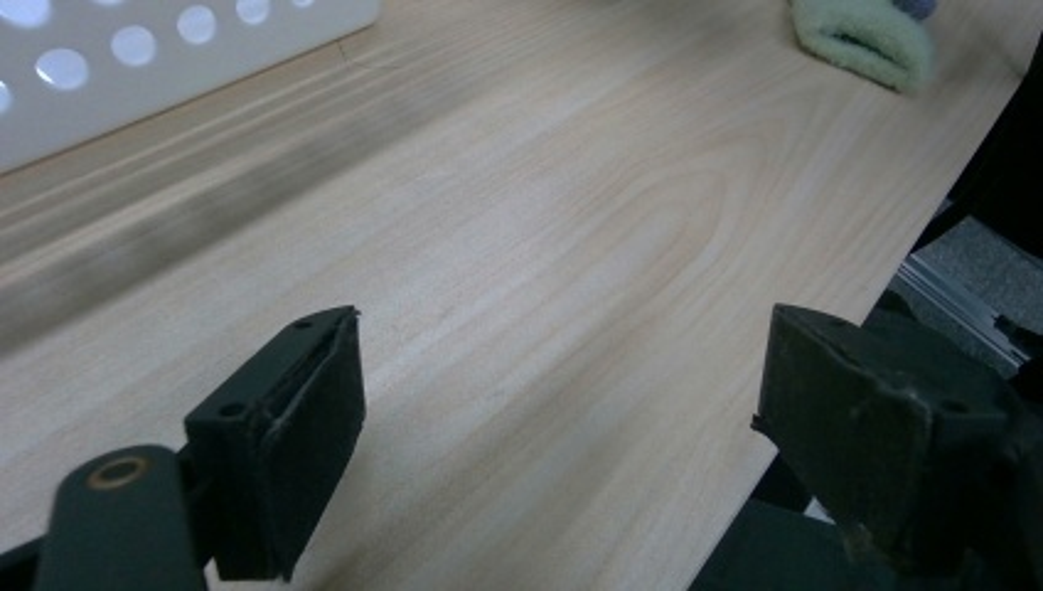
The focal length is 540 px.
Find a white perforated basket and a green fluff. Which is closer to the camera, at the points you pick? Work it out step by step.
White perforated basket: pixel (107, 60), depth ≈ 11.8 cm
Green fluff: pixel (859, 33), depth ≈ 21.8 cm
Compare the depths: 11.8 < 21.8
Closer to the camera: white perforated basket
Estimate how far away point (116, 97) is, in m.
0.12
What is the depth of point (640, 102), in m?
0.19
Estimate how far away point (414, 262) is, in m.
0.14
